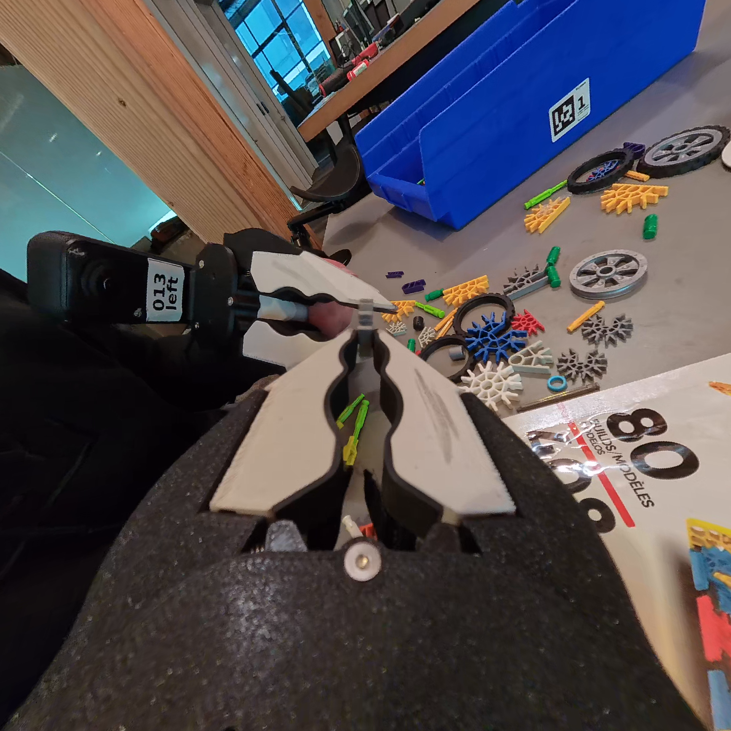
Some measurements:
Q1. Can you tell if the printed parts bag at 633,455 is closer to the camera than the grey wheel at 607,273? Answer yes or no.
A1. yes

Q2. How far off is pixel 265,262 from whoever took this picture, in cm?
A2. It's 18.7 centimeters away.

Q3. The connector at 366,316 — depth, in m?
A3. Its depth is about 0.143 meters.

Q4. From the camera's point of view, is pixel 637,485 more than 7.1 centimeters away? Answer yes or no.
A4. yes

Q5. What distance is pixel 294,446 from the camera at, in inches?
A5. Its depth is about 3.0 inches.

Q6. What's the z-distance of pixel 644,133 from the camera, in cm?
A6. Looks like 25.8 centimeters.

